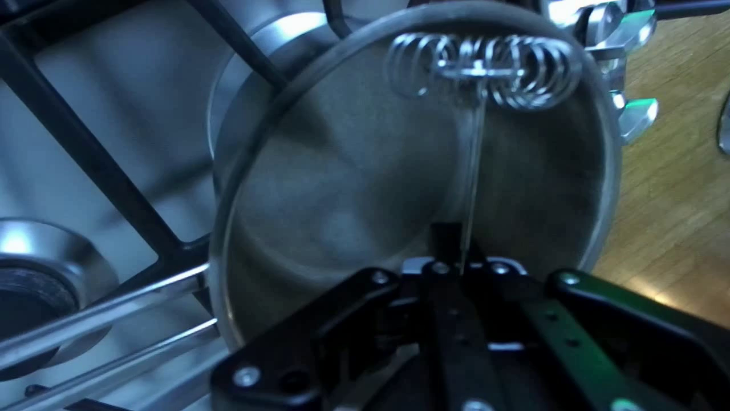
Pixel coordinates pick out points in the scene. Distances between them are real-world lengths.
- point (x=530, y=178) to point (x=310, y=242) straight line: 13.1 centimetres
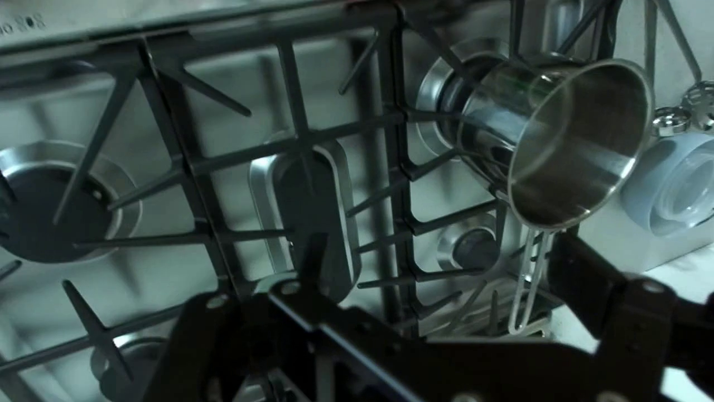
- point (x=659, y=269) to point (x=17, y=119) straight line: 104.4 centimetres
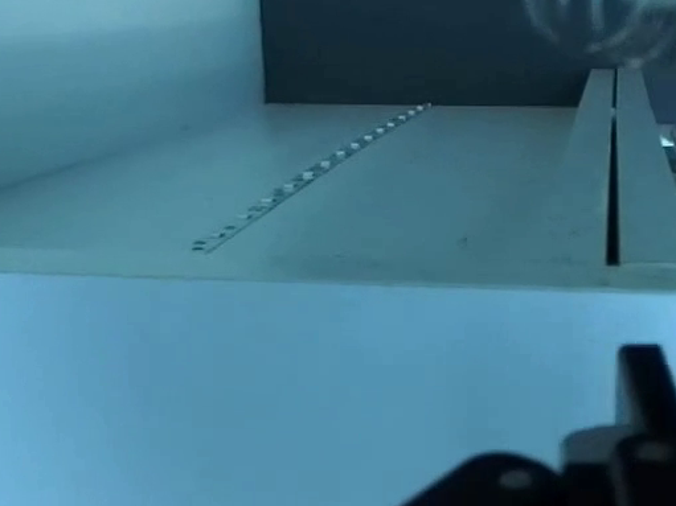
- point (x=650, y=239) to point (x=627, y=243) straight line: 0.9 centimetres
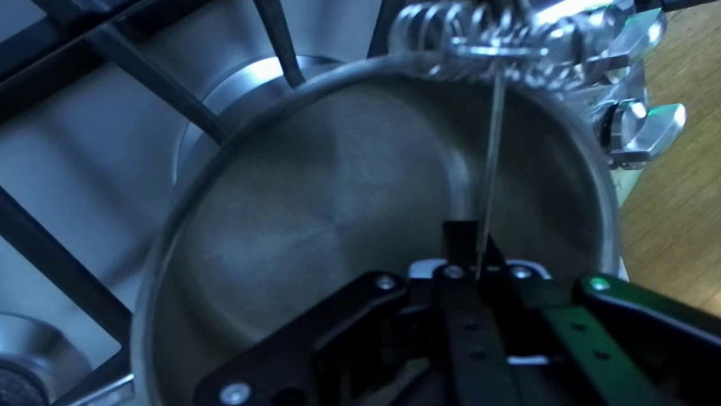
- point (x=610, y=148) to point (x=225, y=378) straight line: 31.5 centimetres
